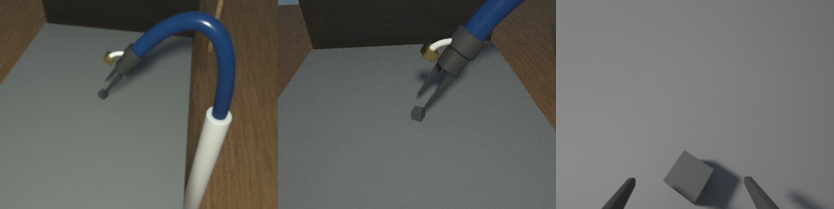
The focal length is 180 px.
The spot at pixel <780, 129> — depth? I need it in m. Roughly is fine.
0.18 m.

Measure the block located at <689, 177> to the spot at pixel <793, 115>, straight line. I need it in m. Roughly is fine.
0.13 m.

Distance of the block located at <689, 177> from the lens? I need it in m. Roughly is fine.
0.13 m.

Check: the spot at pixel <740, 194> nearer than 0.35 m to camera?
Yes.

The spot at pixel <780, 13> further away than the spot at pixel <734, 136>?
Yes.

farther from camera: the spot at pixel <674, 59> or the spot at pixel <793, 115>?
The spot at pixel <674, 59>.

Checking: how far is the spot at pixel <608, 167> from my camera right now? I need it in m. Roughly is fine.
0.16 m.

